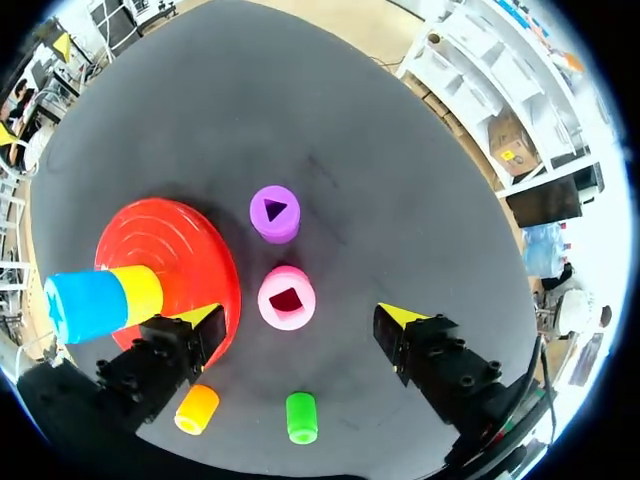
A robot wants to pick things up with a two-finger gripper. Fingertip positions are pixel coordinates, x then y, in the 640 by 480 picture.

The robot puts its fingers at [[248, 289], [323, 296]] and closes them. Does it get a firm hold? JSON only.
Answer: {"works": true}

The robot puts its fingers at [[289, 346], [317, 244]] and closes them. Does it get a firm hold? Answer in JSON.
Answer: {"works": true}

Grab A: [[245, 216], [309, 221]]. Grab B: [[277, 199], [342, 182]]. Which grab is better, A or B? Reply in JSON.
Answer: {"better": "A", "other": "finger_hits_object"}

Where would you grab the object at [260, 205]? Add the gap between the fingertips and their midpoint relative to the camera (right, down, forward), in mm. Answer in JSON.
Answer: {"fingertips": [[244, 229], [310, 207]], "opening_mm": 53, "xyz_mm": [-23, -12, 158]}

